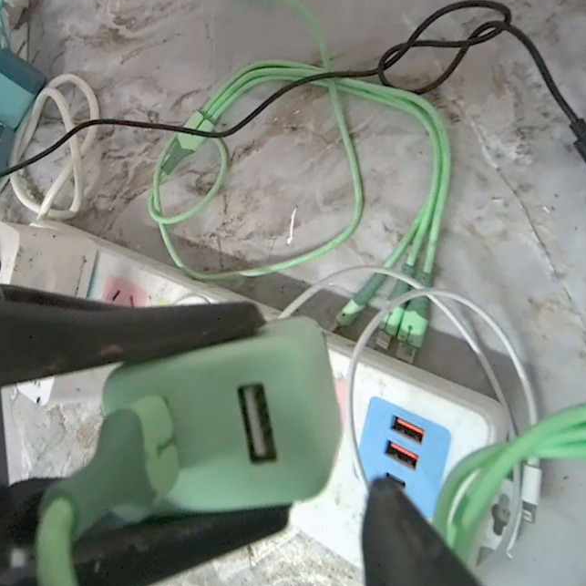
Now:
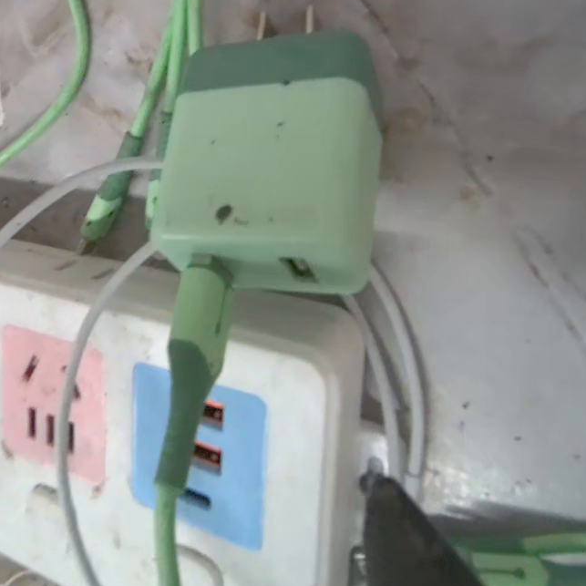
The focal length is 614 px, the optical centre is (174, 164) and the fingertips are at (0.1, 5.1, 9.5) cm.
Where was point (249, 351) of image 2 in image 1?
[446, 403]
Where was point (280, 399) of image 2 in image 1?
[460, 432]
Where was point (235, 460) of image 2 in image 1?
[427, 461]
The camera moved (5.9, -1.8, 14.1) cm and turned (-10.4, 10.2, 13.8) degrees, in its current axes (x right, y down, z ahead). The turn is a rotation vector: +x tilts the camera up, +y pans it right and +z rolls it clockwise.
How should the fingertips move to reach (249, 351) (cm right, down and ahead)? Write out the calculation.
Same point in image 1: (446, 403)
Lens distortion: small, but non-square pixels can throw off triangulation
Depth ≈ 13.0 cm
Right of the camera ≈ 1.6 cm
Down from the camera ≈ 3.7 cm
From the fingertips = (right, down, depth) - fingertips = (1.6, 3.7, 13.0) - (0.1, 5.1, 9.5) = (1.5, -1.4, 3.5) cm
Would the fingertips close on that exact spot? no
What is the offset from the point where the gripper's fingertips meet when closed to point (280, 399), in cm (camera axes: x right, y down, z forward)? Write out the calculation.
Same point in image 1: (460, 432)
Lens distortion: small, but non-square pixels can throw off triangulation
Depth ≈ 12.8 cm
Right of the camera ≈ 2.2 cm
Down from the camera ≈ 4.6 cm
From the fingertips = (right, down, depth) - fingertips = (2.2, 4.6, 12.8) - (0.1, 5.1, 9.5) = (2.1, -0.5, 3.3) cm
Would the fingertips close on that exact spot? no
